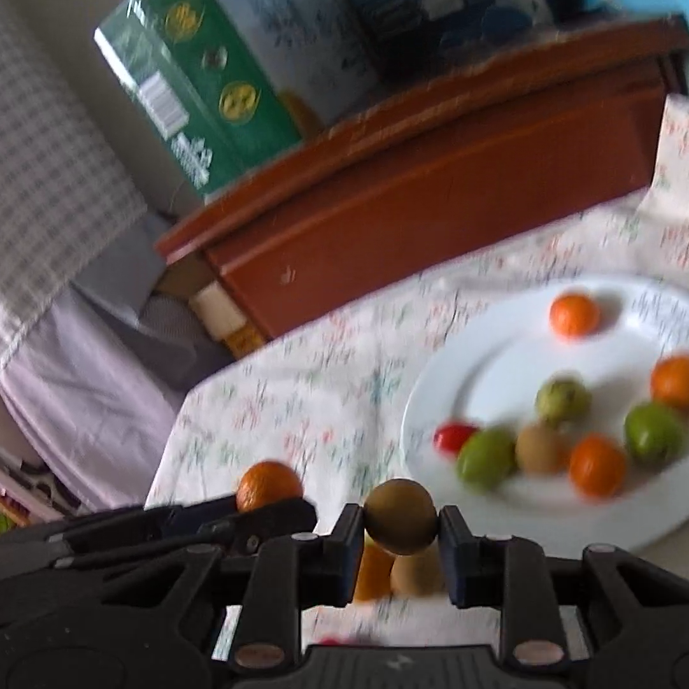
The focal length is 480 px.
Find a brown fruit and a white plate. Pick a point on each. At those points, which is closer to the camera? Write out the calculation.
Brown fruit: pixel (398, 512), depth: about 14.1 cm
White plate: pixel (487, 374), depth: about 31.0 cm
Depths: 14.1 < 31.0
Closer to the camera: brown fruit
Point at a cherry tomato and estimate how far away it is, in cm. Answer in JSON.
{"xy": [448, 440], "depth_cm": 26.4}
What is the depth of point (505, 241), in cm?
39.1
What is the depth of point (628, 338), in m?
0.273
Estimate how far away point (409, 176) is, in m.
0.349
